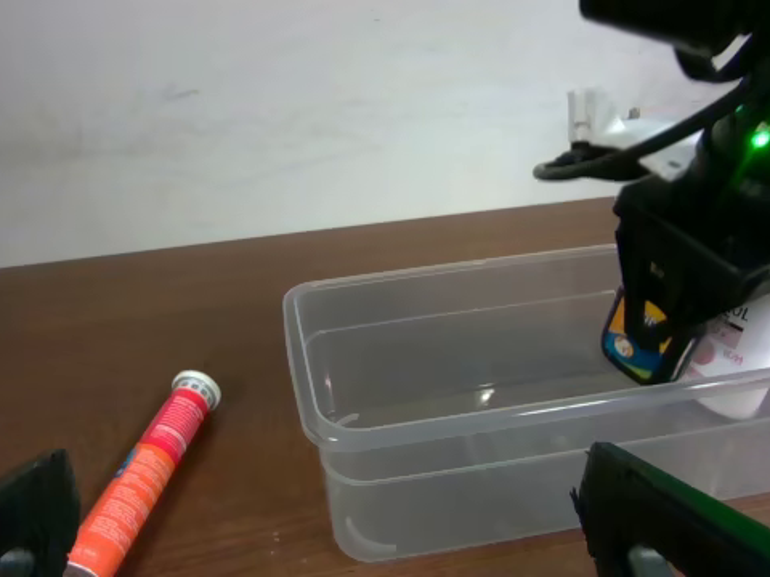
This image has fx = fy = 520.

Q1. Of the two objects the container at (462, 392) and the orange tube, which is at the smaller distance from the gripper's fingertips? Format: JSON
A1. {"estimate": "orange tube"}

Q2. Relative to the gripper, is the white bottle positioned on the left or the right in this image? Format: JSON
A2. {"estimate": "right"}

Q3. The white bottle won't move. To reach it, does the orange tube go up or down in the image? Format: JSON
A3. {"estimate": "up"}

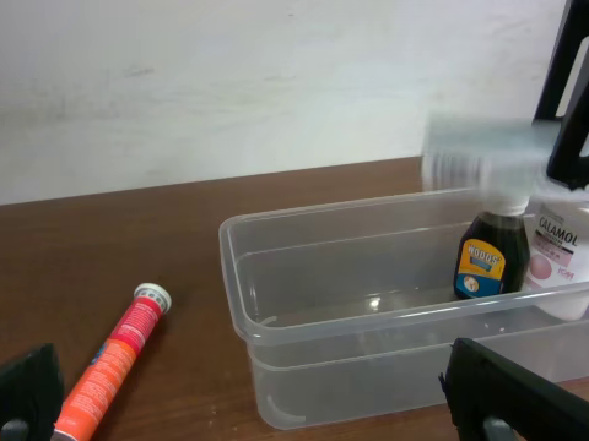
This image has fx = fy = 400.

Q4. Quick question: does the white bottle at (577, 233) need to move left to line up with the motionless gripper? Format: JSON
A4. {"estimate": true}

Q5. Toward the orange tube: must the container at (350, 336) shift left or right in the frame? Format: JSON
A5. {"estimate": "left"}

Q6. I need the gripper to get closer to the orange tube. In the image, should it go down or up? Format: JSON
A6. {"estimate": "down"}

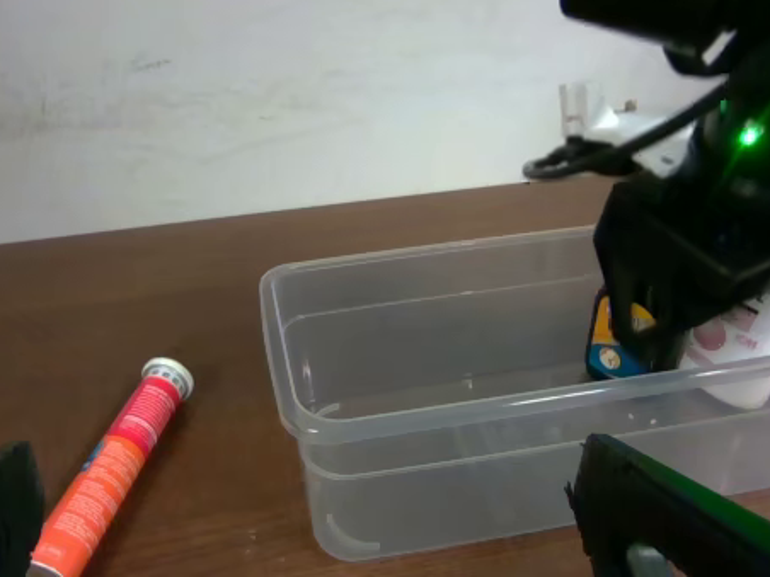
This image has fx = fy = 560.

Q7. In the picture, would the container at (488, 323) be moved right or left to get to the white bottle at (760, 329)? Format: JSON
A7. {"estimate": "right"}

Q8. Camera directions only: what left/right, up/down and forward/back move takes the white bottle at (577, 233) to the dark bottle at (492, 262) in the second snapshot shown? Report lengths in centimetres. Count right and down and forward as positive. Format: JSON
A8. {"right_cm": -5.5, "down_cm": 2.4, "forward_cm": 1.7}

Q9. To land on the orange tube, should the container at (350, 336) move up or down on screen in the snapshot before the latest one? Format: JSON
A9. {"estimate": "down"}

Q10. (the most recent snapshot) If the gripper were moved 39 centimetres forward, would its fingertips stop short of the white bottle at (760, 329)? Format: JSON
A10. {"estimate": false}

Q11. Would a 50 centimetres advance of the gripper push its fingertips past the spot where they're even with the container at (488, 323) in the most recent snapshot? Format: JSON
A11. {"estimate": true}

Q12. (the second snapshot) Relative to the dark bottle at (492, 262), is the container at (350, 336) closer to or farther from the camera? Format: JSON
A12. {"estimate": "closer"}

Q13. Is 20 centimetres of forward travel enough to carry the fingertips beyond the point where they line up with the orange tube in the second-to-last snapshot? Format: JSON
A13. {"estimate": true}

